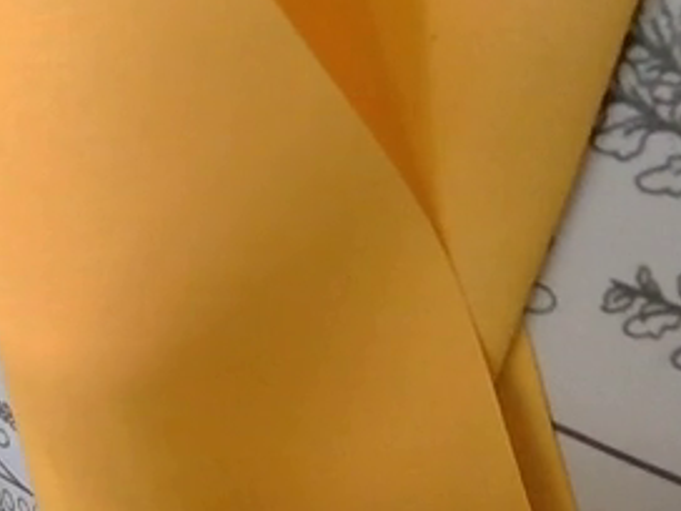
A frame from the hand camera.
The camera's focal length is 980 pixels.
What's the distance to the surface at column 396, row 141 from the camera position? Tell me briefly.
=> It's roughly 2.6 in from the lens.
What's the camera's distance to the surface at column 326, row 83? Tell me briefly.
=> About 2.6 in.
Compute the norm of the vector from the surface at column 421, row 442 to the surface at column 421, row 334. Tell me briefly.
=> roughly 0.3 in
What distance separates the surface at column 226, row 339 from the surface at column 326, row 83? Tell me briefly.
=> It comes to 0.9 in.
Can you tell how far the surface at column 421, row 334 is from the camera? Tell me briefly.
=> The camera is 2.7 in from the surface at column 421, row 334.
